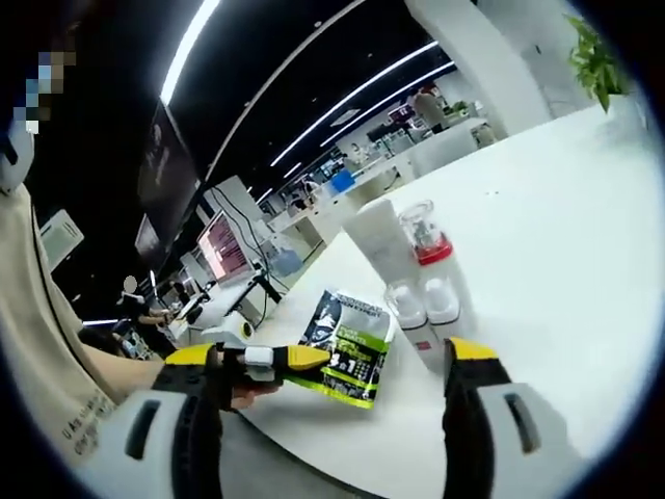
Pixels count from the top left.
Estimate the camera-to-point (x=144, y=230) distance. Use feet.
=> Around 4 ft.
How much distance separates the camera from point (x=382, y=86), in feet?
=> Around 13 ft.
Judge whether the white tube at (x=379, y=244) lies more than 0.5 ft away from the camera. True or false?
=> True.
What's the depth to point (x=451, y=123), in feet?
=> Around 10 ft.
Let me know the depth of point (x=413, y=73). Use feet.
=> Around 12 ft.
